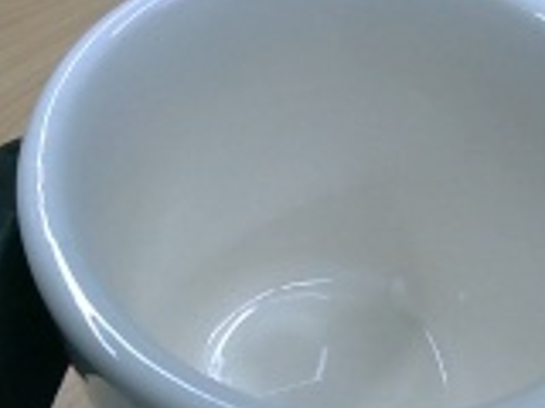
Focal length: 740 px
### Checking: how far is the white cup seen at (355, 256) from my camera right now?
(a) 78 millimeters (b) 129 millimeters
(b)

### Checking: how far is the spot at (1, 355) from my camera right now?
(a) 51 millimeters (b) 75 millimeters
(b)

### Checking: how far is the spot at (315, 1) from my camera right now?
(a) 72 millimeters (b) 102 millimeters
(b)

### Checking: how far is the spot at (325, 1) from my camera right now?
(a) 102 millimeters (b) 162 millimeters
(a)

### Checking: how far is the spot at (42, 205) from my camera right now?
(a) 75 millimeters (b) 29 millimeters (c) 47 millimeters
(a)

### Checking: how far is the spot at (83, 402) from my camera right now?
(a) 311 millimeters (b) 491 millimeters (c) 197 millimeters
(c)

